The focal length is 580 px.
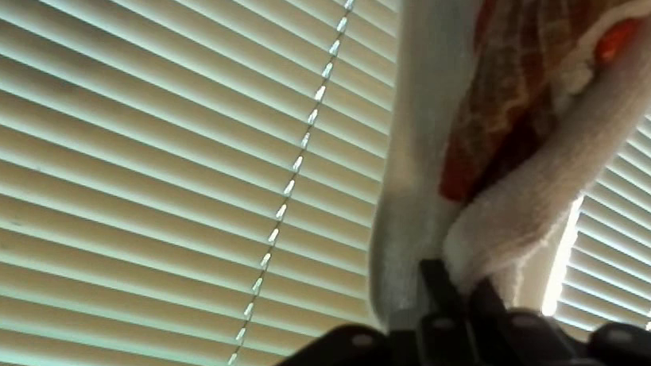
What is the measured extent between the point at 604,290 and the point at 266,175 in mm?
440

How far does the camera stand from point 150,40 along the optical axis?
40.7 cm

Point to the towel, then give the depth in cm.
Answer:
(552,81), 13.2 cm

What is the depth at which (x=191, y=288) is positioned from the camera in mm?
423

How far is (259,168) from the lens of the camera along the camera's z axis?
1.472 feet

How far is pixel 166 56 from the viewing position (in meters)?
0.41

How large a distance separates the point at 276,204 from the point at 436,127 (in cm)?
31.8

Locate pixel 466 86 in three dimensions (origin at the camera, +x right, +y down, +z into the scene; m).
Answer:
(0.034, -0.023, 0.140)

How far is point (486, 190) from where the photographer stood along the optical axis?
0.14 m

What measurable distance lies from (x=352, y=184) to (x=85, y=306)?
8.77 inches

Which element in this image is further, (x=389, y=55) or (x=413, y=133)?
(x=389, y=55)

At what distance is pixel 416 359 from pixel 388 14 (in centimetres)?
41.9

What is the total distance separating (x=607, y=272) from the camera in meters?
0.66

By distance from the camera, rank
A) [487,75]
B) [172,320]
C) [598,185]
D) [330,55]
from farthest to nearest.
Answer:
1. [598,185]
2. [330,55]
3. [172,320]
4. [487,75]

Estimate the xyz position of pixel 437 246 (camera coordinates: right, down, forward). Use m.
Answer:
(0.029, 0.017, 0.151)

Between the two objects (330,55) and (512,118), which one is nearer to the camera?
(512,118)

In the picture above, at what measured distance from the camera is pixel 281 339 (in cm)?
46.1

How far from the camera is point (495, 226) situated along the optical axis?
0.449 feet
